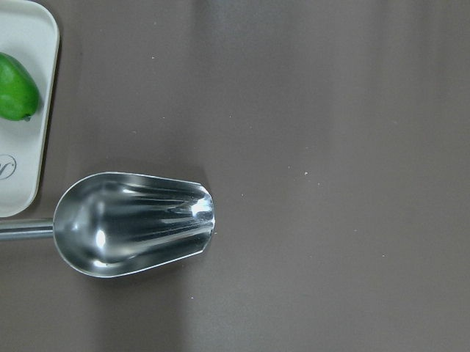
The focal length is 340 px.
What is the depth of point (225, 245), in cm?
35.6
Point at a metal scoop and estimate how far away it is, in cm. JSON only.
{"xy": [120, 224], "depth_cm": 33.4}
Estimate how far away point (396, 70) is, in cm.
36.3
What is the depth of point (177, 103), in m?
0.357
